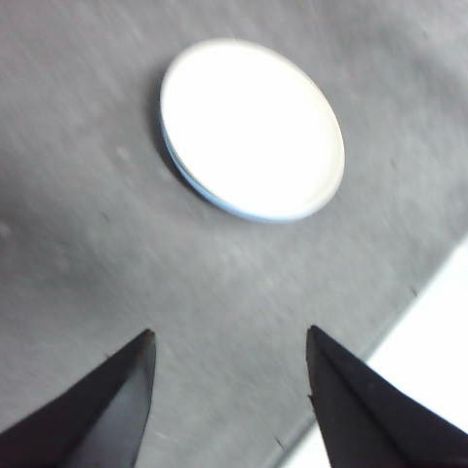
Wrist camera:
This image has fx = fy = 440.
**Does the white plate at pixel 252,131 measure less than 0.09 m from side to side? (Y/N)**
N.

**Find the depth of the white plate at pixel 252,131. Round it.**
Approx. 48 cm.

